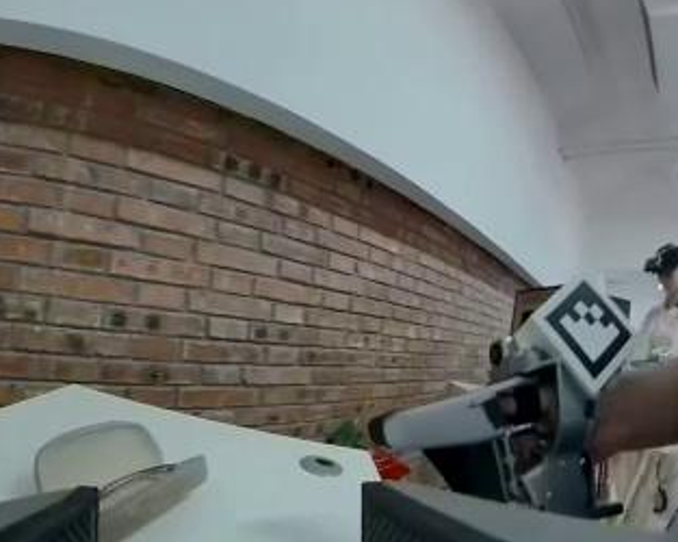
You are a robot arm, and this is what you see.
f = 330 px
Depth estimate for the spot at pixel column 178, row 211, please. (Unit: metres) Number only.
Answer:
0.681
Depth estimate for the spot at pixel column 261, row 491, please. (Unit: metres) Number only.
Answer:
0.335
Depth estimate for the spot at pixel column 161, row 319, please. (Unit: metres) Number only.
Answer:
0.639
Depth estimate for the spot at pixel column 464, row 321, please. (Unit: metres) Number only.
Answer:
1.698
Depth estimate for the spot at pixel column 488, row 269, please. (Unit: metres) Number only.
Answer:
1.909
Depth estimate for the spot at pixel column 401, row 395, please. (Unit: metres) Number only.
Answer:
1.309
